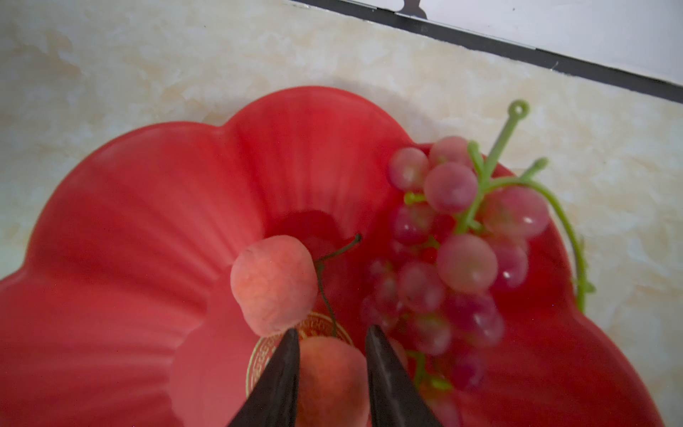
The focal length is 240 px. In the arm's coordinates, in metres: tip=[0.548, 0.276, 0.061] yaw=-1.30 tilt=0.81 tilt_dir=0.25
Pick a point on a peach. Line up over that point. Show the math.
Peach: pixel (331, 375)
Going straight down, the gripper lands at: (329, 337)
Gap right in the picture ≈ 0.000 m
Gap up in the picture ≈ -0.010 m
Picture right, in the arm's axes = (cos(yaw), sin(yaw)) = (cos(-1.30), sin(-1.30)) = (0.267, -0.964)
Picture up, in the arm's axes = (-sin(yaw), cos(yaw)) = (0.964, 0.267)
Move = gap right × picture right + gap up × picture up = 0.000 × (0.267, -0.964) + (-0.010) × (0.964, 0.267) = (-0.010, -0.003) m
New position = tip + move = (0.548, 0.276) + (-0.010, -0.003) = (0.538, 0.273) m
Length of the move = √((-0.010)² + (-0.003)²) = 0.010 m
Lined up to begin with (within 0.02 m)? 0.010 < 0.02, so yes
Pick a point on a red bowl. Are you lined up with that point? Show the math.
Red bowl: pixel (130, 221)
Going straight down, the gripper lands at: (329, 337)
Gap right in the picture ≈ -0.090 m
Gap up in the picture ≈ 0.045 m
Picture right, in the arm's axes = (cos(yaw), sin(yaw)) = (cos(-1.30), sin(-1.30)) = (0.267, -0.964)
Picture up, in the arm's axes = (-sin(yaw), cos(yaw)) = (0.964, 0.267)
Move = gap right × picture right + gap up × picture up = -0.090 × (0.267, -0.964) + 0.045 × (0.964, 0.267) = (0.019, 0.099) m
New position = tip + move = (0.548, 0.276) + (0.019, 0.099) = (0.567, 0.375) m
Length of the move = √(0.019² + 0.099²) = 0.101 m
Lined up (within 0.02 m)? 0.101 ≥ 0.02, so no
